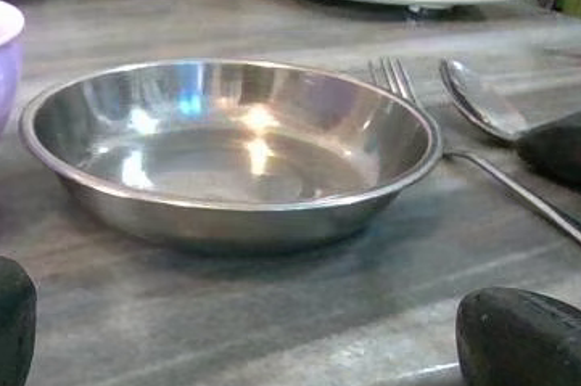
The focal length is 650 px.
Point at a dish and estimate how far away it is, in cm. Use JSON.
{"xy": [229, 150], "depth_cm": 28.5}
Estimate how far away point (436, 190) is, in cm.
26.7
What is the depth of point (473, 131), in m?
0.326
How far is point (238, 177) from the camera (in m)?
0.269
